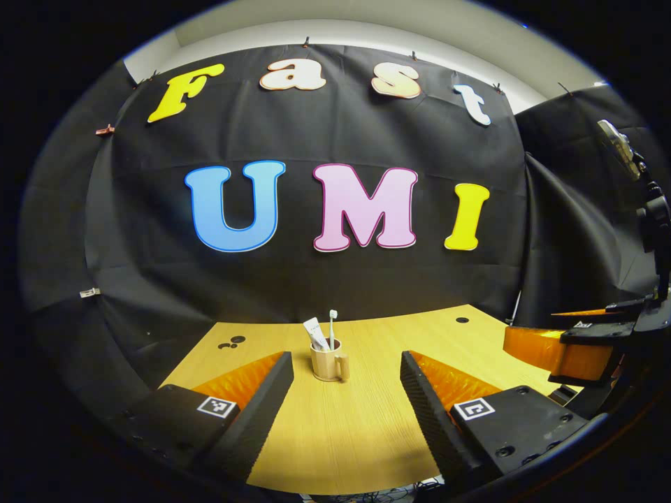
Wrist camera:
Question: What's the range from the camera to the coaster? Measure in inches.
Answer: The camera can't see the coaster from here.

Question: Estimate, in the real 3D scene, the distance from the point at (363, 124) to the point at (195, 186). Measure in inches.
Answer: My estimate is 24.9 inches.

Question: At which pixel can you see the beige handled cup, and how far away, in inches?
Answer: (328, 363), 18.6 inches

